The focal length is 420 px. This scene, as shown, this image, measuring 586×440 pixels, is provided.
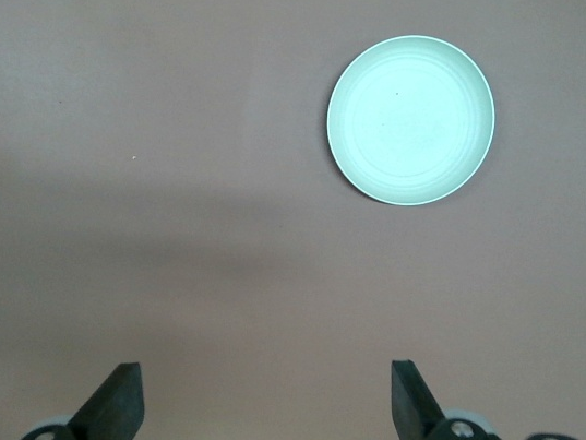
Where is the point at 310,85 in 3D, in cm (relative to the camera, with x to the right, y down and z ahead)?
(2.4, -18.6, 58.3)

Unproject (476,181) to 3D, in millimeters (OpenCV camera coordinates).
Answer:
(259, -54, 593)

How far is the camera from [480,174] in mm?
591

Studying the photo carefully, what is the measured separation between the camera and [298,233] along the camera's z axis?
61.8 cm

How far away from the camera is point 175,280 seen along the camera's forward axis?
63.8cm

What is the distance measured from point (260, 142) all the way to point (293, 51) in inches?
5.18

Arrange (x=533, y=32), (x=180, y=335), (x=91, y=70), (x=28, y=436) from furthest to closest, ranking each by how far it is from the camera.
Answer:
(x=180, y=335) > (x=91, y=70) > (x=533, y=32) > (x=28, y=436)

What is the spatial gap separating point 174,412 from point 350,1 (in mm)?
667

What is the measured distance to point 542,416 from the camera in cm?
64.5

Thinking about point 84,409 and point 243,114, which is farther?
point 243,114

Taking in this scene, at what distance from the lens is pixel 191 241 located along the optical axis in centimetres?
62.7

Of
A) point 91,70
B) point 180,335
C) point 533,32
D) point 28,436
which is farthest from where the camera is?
point 180,335

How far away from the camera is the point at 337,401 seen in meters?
0.658

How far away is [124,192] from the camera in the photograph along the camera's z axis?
62.0 cm

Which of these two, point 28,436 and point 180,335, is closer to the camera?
point 28,436

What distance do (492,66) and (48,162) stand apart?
0.646 m

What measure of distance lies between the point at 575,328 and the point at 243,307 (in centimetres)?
49.4

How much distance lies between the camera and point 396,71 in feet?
1.869

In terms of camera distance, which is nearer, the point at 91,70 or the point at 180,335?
the point at 91,70

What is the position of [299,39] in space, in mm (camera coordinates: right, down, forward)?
(9, -246, 573)

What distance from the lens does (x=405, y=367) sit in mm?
140

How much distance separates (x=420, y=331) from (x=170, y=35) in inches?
21.98

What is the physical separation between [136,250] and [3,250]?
209 millimetres
